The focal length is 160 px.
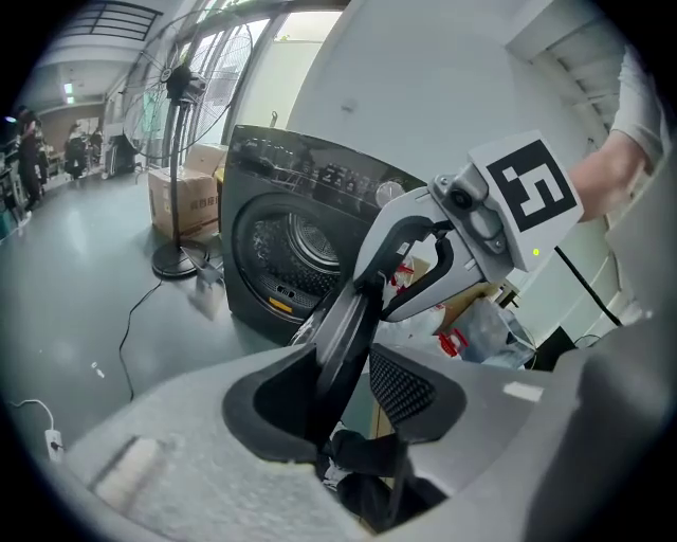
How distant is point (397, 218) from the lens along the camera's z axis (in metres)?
0.140

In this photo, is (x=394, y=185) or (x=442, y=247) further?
(x=394, y=185)

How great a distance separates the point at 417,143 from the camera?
784 mm

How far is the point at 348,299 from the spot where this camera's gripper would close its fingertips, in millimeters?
39

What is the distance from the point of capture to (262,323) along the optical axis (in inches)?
26.67

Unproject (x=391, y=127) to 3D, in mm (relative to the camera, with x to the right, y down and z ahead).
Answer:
(320, -867, 772)

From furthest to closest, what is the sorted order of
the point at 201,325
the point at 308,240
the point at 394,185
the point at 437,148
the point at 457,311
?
the point at 457,311, the point at 437,148, the point at 201,325, the point at 308,240, the point at 394,185

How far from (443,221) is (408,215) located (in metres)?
0.032

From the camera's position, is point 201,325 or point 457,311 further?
point 457,311

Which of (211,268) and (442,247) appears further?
(211,268)

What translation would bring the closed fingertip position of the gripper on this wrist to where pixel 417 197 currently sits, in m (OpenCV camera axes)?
(0.063, -0.119, 0.023)

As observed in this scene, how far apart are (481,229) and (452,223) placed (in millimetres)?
26

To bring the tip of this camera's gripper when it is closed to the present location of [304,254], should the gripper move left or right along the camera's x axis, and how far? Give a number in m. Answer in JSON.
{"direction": "left", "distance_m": 0.127}

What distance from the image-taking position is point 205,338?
59.2 cm

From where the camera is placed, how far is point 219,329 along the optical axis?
2.156ft

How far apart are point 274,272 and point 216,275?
1.710 feet

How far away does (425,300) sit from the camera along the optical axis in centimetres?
12.9

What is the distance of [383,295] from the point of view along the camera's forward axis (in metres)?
0.154

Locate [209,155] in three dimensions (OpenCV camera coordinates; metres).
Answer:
(-1.040, -0.905, 0.907)

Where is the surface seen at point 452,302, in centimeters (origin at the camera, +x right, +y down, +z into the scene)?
(98.4, 30.2, 122.0)

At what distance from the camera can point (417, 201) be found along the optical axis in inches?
5.22

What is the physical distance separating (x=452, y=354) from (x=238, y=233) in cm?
92.5

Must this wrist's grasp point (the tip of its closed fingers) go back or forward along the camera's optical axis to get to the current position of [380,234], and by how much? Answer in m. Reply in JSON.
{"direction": "forward", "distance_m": 0.037}

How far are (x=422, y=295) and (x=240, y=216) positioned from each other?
0.537 m

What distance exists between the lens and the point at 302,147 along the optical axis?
12.07 inches

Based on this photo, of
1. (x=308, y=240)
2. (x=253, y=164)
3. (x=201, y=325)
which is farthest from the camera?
(x=201, y=325)

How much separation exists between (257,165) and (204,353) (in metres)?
0.786
